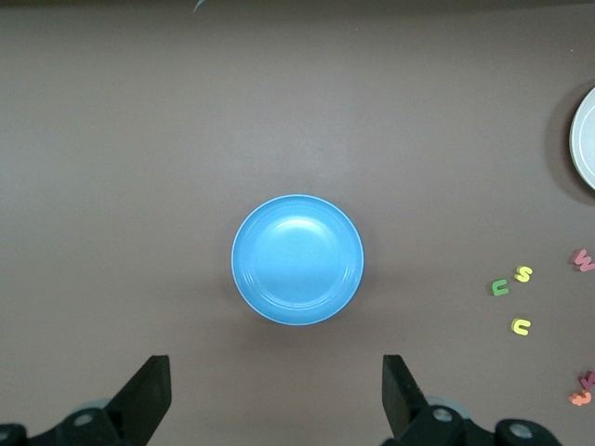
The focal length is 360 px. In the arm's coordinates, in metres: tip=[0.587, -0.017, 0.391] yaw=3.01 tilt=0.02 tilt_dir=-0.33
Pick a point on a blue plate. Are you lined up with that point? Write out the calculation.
Blue plate: at (296, 251)
Going straight down, the gripper lands at: (298, 246)
Offset right in the image: about -0.003 m
Offset up in the image: about -0.007 m
Image right, in the arm's axes = (cos(yaw), sin(yaw)) = (cos(3.01), sin(3.01)) = (-0.991, 0.131)
Image up, in the arm's axes = (-sin(yaw), cos(yaw)) = (-0.131, -0.991)
Move = offset right * image right + offset up * image up = -0.003 * (-0.991, 0.131) + (-0.007) * (-0.131, -0.991) = (0.004, 0.007) m
Goal = tip + move = (0.587, -0.017) + (0.004, 0.007) = (0.591, -0.010) m
Length of the move = sqrt(0.004^2 + 0.007^2) = 0.008 m
Lined up (within 0.02 m)? 0.008 < 0.02, so yes
